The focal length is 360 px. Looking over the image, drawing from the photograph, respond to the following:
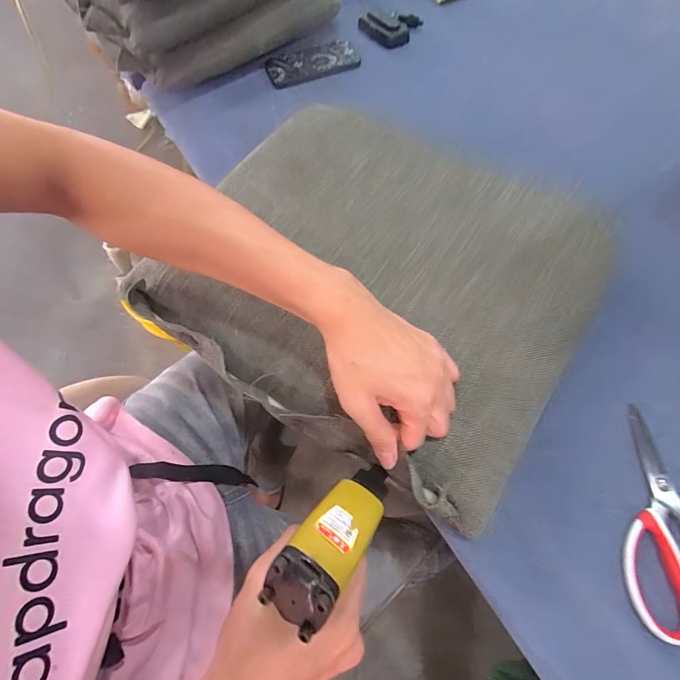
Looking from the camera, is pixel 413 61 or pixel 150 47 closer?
pixel 150 47

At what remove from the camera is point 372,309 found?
0.925 ft

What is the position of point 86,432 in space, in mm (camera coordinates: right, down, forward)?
(-205, 75, 295)

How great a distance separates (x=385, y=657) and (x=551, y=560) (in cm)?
81.2

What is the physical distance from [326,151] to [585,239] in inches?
12.09

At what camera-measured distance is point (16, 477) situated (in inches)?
9.88

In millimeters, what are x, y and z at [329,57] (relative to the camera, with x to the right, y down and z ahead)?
(-18, -491, 633)

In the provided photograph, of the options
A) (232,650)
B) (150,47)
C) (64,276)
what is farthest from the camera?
(64,276)

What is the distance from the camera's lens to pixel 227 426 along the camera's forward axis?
496 mm

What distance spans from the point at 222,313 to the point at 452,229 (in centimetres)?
26.0

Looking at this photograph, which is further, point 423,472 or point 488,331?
point 488,331

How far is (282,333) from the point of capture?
1.180 ft

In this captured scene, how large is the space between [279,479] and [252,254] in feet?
1.708

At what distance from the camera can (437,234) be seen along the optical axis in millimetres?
393

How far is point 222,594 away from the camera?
0.386m

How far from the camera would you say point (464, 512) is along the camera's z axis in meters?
0.302

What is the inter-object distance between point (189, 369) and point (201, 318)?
15.4 centimetres

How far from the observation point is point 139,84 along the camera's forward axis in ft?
2.252

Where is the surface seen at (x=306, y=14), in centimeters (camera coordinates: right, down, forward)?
(-6.0, -58.8, 65.9)

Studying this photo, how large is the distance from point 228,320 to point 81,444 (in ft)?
0.527

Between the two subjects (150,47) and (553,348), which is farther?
(150,47)

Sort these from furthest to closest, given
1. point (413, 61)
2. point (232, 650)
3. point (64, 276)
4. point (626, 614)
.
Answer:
point (64, 276)
point (413, 61)
point (626, 614)
point (232, 650)

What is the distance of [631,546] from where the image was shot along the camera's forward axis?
1.041ft
